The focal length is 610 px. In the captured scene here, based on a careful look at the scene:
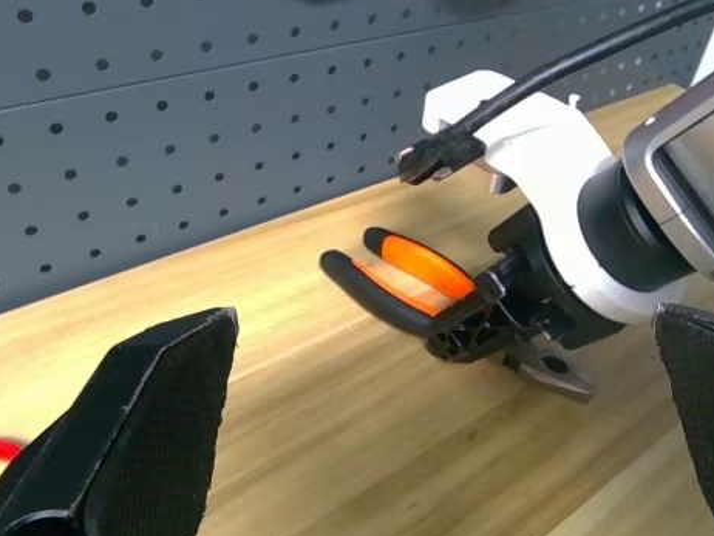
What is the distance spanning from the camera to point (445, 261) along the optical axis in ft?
1.087

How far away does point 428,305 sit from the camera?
332mm

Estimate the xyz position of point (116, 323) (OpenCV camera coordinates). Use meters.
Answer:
(-0.122, 0.028, 0.313)

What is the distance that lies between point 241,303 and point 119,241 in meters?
0.075

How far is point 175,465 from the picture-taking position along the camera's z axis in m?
0.079

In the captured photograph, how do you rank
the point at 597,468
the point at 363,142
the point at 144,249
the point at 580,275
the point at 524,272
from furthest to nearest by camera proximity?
the point at 363,142 → the point at 144,249 → the point at 597,468 → the point at 524,272 → the point at 580,275

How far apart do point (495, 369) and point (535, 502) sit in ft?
0.231

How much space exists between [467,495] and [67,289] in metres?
0.234

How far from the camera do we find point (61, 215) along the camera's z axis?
1.007 ft

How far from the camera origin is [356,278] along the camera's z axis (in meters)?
0.326

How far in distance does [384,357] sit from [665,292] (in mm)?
138

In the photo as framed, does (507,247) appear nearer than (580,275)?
No

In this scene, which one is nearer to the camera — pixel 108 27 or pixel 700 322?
pixel 700 322

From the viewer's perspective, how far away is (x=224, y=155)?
0.339 m

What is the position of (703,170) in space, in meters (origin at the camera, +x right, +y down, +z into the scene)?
(0.096, -0.027, 0.161)

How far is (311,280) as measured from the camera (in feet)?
1.122

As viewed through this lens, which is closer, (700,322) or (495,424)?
(700,322)

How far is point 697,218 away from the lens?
16.8cm

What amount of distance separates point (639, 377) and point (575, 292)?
11.9 centimetres

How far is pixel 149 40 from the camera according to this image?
0.919 ft

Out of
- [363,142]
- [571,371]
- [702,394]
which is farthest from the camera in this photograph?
[363,142]

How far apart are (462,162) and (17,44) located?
188 mm

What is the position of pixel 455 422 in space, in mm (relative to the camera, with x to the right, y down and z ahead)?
(44, 70, 271)
